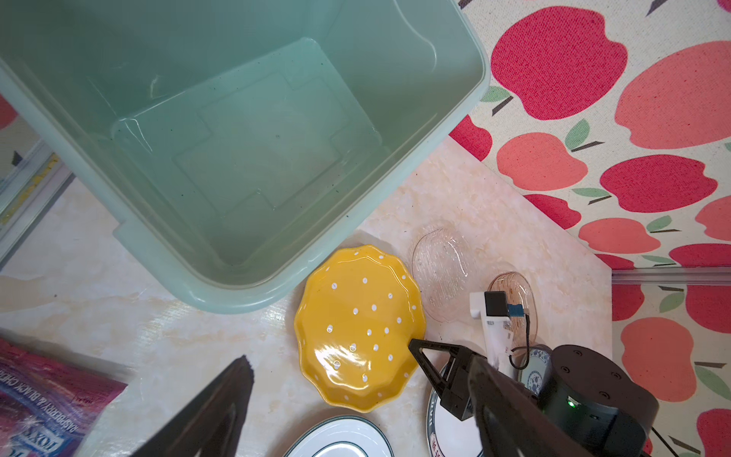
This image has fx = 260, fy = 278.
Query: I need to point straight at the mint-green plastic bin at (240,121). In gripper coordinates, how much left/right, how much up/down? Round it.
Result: left by 0.16 metres, up by 0.05 metres
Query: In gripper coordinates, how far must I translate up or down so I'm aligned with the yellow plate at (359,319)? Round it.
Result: down by 0.19 metres
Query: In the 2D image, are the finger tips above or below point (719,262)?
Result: below
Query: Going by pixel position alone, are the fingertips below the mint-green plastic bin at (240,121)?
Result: yes
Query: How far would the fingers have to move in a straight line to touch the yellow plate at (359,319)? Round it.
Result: 0.28 metres
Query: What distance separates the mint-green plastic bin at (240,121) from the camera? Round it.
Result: 0.34 metres
